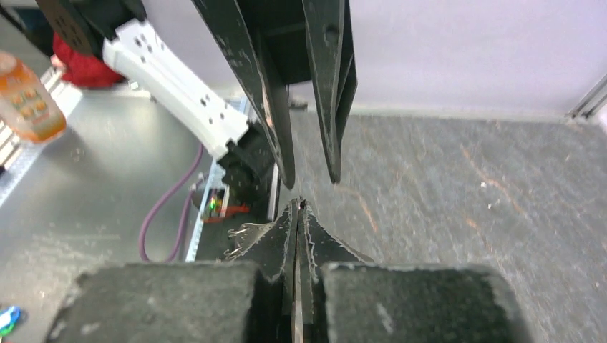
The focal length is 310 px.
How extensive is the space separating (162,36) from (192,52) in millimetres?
66

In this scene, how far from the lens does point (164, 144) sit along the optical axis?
24.11 inches

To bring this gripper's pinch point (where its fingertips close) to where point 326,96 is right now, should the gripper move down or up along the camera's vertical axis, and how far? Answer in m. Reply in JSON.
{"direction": "up", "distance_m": 0.057}

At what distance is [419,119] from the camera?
2.230 feet

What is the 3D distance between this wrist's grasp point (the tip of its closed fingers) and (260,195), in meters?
0.370

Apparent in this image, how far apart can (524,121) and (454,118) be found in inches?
6.19

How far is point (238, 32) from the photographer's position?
15.2cm

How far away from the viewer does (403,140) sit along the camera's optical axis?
0.640 m

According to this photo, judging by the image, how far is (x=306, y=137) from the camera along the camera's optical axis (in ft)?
2.092

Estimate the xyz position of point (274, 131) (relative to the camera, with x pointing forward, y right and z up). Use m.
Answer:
(0.172, -0.015, 0.023)

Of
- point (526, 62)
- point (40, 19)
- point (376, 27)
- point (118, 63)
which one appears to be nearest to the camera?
point (118, 63)

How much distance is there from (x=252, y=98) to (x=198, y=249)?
1.232ft

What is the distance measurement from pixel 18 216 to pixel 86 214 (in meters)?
0.111

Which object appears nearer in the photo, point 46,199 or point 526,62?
point 46,199

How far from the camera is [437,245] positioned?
50.0 centimetres

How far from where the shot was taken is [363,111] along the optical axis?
691 mm

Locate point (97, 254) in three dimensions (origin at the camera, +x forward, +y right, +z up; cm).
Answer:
(47.2, -31.4, -12.7)

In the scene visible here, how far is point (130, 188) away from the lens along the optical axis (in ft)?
1.796

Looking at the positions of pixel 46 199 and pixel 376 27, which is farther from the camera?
pixel 376 27

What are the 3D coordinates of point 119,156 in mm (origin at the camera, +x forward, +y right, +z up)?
(592, -351, 32)

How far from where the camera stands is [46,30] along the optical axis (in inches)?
43.07

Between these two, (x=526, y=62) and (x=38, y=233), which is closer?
(x=38, y=233)

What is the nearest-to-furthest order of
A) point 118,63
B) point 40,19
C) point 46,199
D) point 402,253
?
point 118,63 → point 402,253 → point 46,199 → point 40,19

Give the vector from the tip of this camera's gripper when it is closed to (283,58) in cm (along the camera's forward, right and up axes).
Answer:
(4.5, -1.0, 8.9)

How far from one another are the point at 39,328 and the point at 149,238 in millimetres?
169

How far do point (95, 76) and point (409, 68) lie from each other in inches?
28.01

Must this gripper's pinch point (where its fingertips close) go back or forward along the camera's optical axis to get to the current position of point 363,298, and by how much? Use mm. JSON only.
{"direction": "back", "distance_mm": 118}
